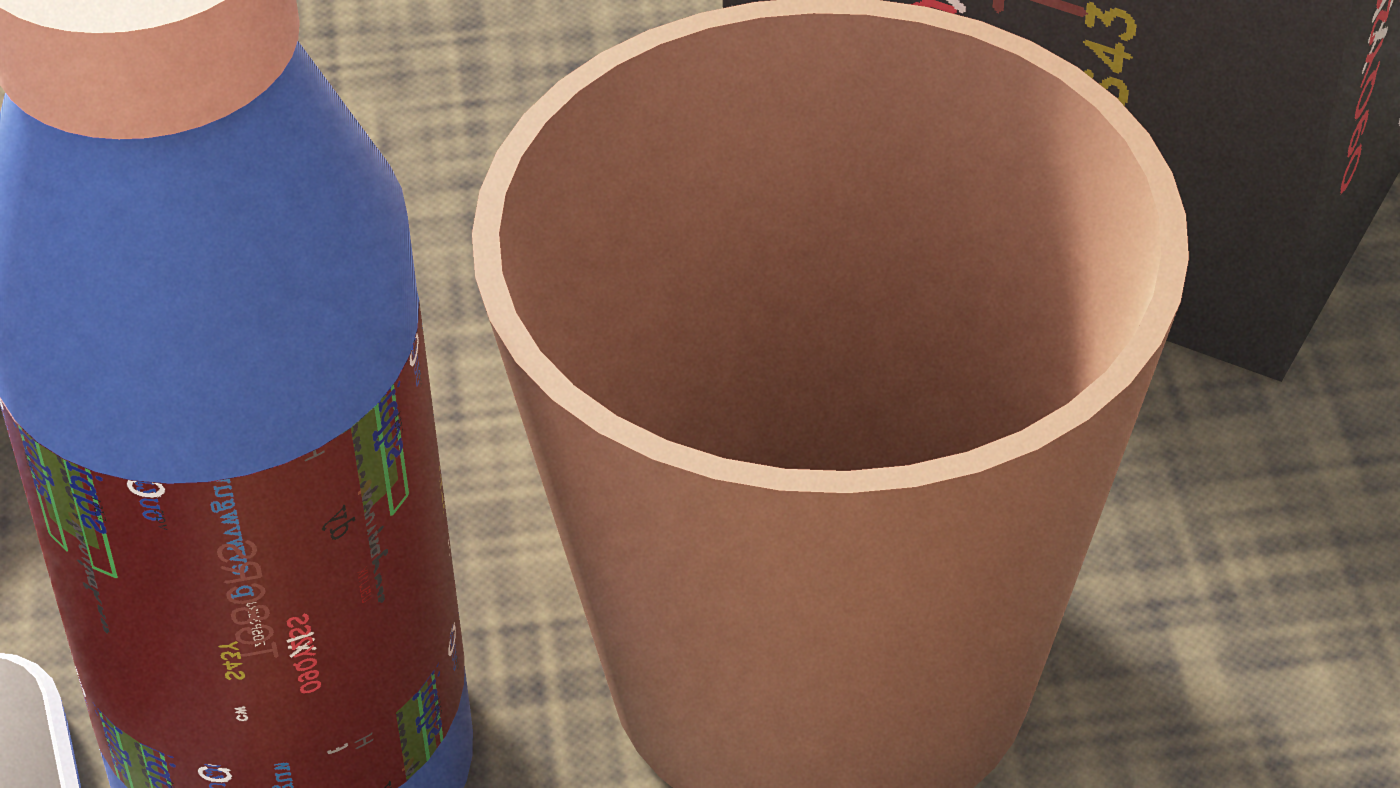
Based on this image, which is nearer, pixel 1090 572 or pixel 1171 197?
pixel 1171 197

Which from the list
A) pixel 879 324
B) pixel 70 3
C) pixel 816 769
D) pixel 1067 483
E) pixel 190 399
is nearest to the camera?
pixel 70 3

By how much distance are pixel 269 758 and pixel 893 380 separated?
0.321 feet

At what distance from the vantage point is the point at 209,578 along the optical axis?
1.013 ft

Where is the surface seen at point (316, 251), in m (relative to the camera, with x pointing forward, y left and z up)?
(0.289, 0.038, 0.014)

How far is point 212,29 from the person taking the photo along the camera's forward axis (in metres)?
0.27

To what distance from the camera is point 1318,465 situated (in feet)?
1.31

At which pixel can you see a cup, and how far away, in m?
(831, 328), 0.375 m

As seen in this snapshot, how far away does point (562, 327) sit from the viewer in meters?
0.35

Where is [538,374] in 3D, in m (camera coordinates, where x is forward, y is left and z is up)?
(0.306, 0.017, 0.002)

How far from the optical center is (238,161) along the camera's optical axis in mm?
281

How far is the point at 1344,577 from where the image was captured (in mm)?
387

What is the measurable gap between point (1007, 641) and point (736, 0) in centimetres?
12.1

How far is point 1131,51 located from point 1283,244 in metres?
0.04

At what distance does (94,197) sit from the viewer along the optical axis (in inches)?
11.01

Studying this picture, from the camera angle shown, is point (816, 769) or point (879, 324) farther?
point (879, 324)

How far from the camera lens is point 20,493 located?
0.40 m

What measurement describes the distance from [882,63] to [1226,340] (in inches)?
3.41
